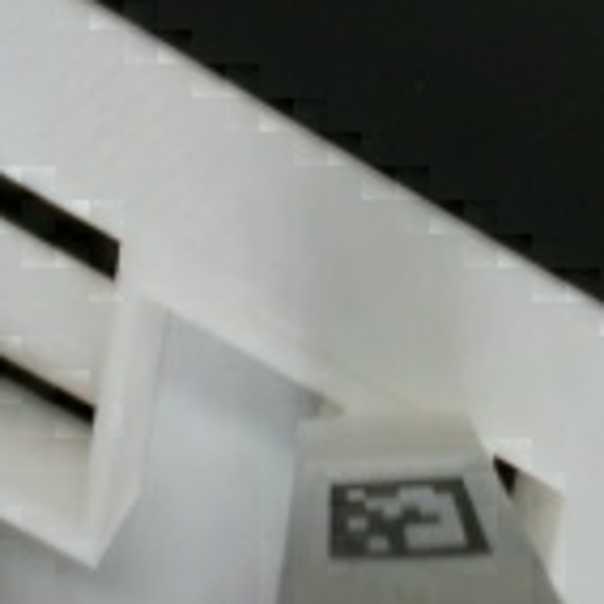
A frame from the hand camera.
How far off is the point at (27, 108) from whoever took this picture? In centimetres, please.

12.2

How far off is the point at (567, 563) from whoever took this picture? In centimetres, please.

12.0

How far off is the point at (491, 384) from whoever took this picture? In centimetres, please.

11.9

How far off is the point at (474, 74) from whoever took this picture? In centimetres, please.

14.2

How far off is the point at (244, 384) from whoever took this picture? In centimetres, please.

15.0

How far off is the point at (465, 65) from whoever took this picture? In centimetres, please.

14.2

